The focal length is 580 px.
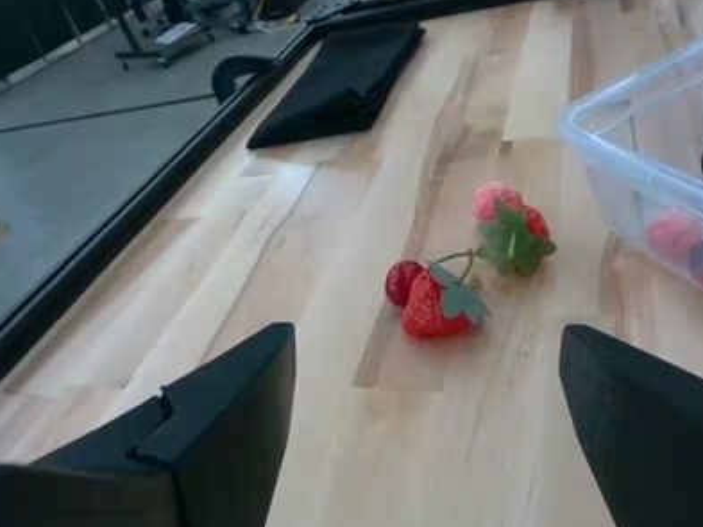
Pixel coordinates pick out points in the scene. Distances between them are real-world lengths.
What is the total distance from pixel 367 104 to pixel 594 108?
0.278 m

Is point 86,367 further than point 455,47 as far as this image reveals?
No

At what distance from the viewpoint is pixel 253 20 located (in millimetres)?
4435

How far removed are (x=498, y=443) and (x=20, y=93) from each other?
5183 millimetres

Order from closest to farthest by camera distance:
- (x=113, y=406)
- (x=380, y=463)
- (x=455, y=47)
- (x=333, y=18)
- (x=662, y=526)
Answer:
(x=662, y=526) → (x=380, y=463) → (x=113, y=406) → (x=455, y=47) → (x=333, y=18)

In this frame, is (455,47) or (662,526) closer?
(662,526)

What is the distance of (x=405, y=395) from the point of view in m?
0.266

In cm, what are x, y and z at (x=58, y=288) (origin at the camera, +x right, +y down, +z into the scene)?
(-20.3, 1.7, 41.0)

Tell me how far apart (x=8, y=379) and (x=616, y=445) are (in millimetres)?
379

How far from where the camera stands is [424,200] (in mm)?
388

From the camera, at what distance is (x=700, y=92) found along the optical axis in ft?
1.027

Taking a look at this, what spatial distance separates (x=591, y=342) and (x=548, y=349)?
17.5 cm

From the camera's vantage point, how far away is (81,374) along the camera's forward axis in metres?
0.349

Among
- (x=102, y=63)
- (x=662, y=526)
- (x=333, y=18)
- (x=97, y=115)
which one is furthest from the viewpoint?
(x=102, y=63)

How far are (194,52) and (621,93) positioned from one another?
165.57 inches

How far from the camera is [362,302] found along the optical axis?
32.5 cm

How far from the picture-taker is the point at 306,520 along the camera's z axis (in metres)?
0.233

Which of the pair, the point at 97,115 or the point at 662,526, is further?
the point at 97,115

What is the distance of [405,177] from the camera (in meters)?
0.419

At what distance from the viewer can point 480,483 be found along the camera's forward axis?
0.223 metres

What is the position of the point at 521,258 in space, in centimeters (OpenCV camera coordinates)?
(8.6, -0.3, 29.0)

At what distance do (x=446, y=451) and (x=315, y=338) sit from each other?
0.336ft

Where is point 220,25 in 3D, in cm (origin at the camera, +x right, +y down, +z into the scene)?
(-100.8, -184.7, 447.8)
